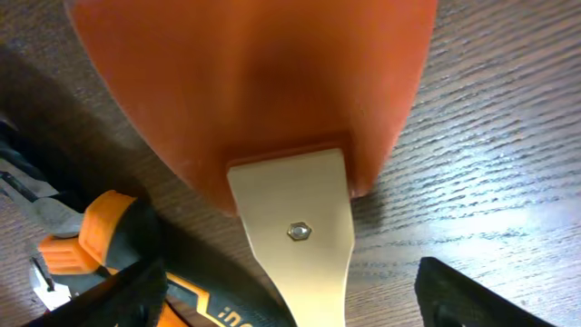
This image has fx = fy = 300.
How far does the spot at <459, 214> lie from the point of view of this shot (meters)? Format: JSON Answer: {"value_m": 0.109}
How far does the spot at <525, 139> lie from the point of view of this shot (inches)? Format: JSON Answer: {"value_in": 3.8}
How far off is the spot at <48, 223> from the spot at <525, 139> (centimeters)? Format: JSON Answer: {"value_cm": 16.1}
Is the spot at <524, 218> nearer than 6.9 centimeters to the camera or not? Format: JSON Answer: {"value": false}
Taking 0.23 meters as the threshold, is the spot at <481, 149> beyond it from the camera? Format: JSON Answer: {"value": false}
